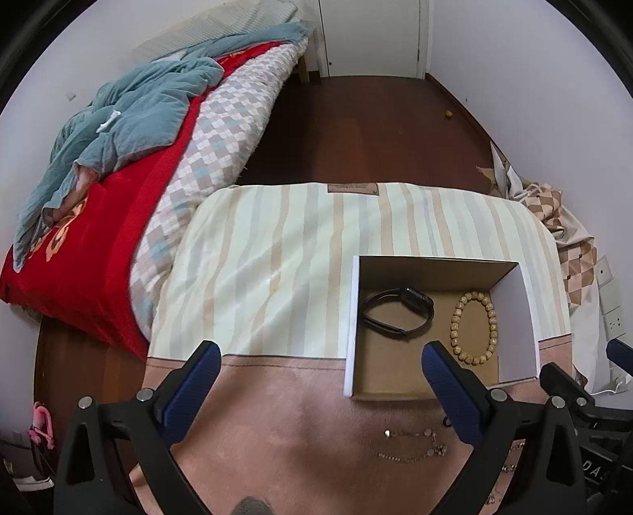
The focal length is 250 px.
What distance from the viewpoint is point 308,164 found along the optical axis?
107.8 cm

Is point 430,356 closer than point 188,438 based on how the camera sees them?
Yes

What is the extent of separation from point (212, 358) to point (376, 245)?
0.237 meters

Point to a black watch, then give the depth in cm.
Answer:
[398, 313], 24.9 cm

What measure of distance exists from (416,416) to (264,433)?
0.155m

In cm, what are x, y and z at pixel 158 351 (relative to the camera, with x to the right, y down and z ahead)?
(-20.2, 11.7, 25.0)

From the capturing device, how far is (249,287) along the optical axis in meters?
0.282

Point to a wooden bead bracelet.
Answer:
(475, 327)

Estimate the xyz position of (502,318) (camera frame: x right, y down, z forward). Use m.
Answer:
(0.206, 0.065, 0.209)

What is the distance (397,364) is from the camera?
222 mm

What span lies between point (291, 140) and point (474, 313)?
1228 millimetres

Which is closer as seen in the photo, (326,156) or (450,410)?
(450,410)

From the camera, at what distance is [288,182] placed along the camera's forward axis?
1024mm

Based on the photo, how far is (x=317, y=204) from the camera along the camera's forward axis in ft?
1.096

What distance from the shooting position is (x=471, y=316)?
0.233 m

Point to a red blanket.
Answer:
(97, 239)

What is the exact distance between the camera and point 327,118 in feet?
4.263

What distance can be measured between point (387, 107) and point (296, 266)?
1504mm

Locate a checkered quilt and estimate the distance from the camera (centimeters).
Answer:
(221, 130), 48.0 centimeters

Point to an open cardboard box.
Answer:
[398,366]

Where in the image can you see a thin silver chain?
(410, 445)

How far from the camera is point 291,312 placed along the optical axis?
0.253m

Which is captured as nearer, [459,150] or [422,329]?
[422,329]
